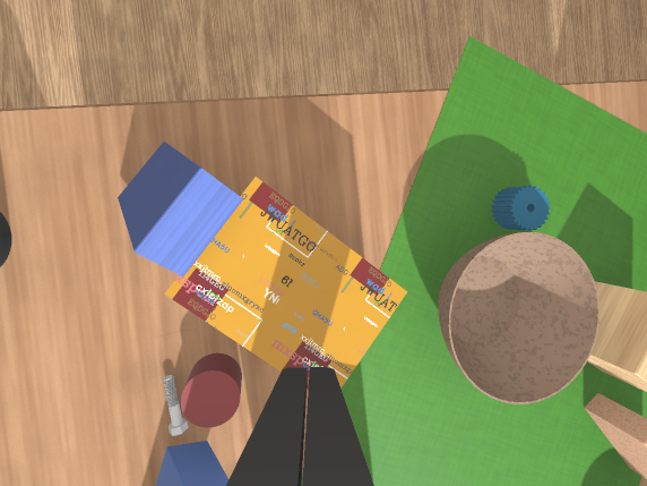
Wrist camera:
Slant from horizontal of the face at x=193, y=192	28°
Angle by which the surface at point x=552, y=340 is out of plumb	23°
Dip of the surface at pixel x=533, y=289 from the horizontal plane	60°
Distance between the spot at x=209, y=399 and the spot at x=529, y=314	21.3 centimetres
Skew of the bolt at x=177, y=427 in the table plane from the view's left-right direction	79°
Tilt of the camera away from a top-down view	12°
